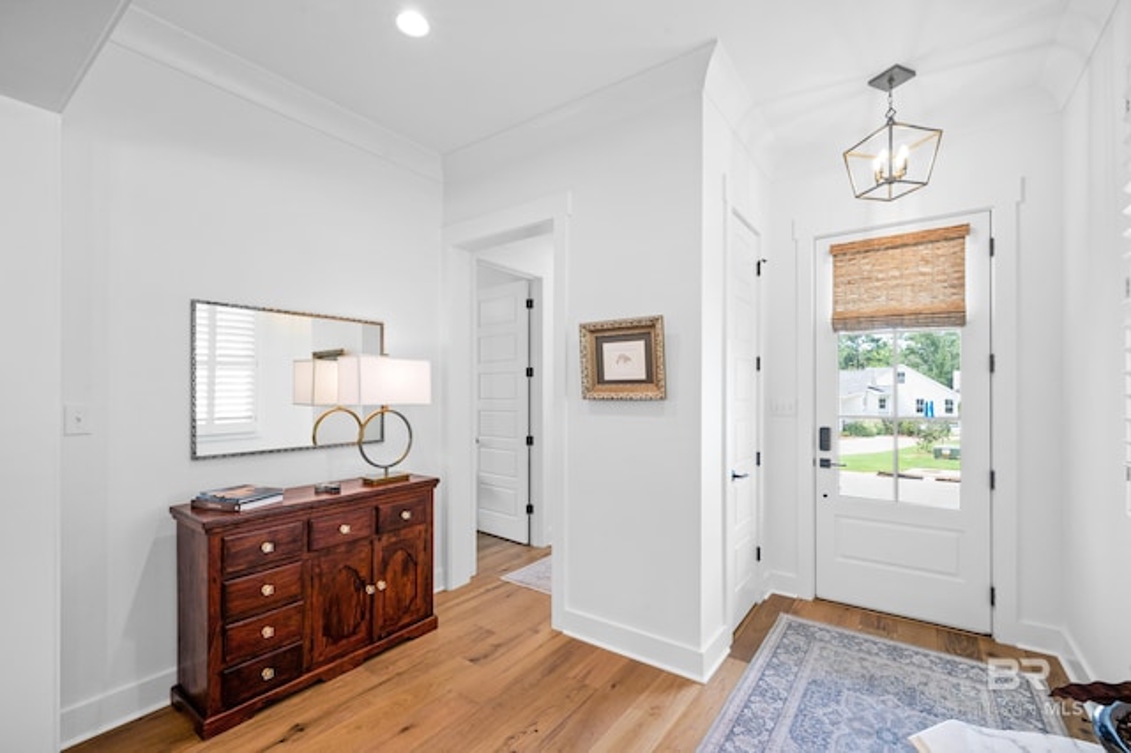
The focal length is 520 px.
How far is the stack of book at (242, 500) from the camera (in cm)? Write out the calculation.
Edge pixels: (191, 505), (283, 492)
True size ~ 39.6 cm
Size in the image = sqrt((283 - 191)**2 + (505 - 492)**2) = 93 px
Depth = focal length * true size / size in the image = 520 * 39.6 / 93 = 221.4 cm
